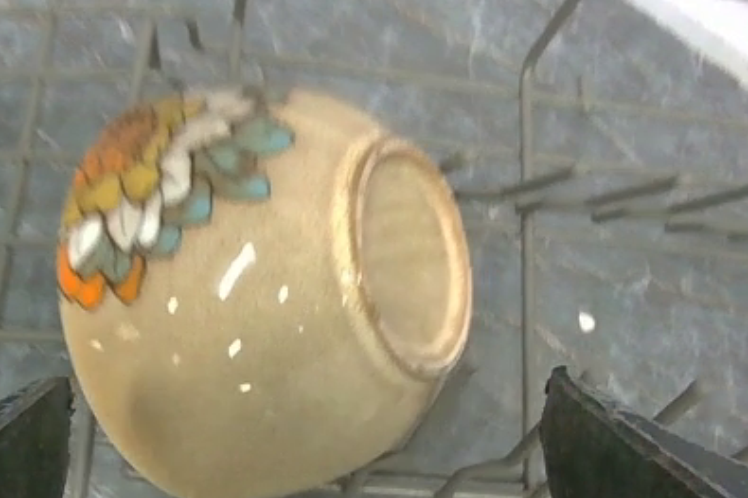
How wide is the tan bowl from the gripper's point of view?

101 mm

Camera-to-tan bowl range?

172 mm

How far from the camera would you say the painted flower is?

181 mm

